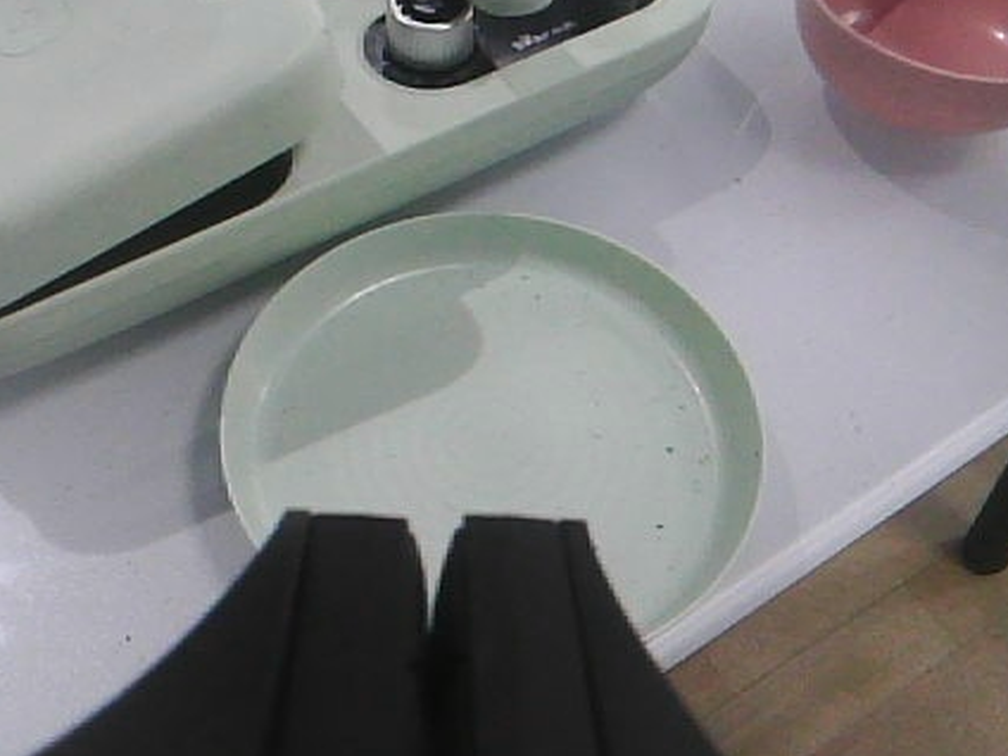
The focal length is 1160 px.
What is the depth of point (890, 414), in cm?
43.0
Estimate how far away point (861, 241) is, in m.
0.48
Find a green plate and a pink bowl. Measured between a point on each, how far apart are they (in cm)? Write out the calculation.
Green plate: pixel (460, 364), depth: about 43.1 cm
Pink bowl: pixel (954, 8), depth: about 55.1 cm
Offset in the image plane: about 28.6 cm
Depth offset = 55.1 - 43.1 = 12.0 cm
Straight-line distance = sqrt(offset in the image plane^2 + depth offset^2) = sqrt(28.6^2 + 12.0^2) = 31.0 cm
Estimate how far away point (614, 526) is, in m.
0.39
